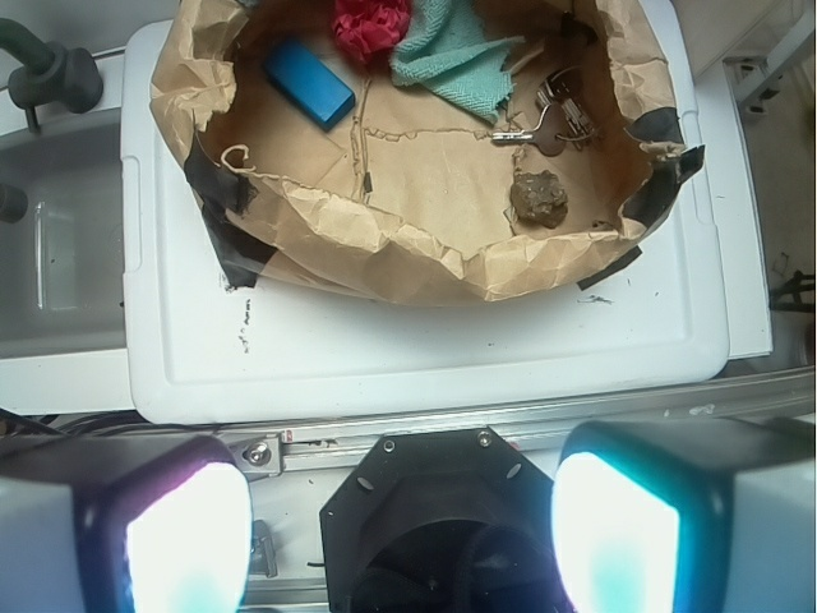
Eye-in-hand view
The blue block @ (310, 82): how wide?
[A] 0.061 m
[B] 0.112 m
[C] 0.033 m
[C] 0.033 m
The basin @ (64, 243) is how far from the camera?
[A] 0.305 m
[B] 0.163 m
[A] 0.305 m
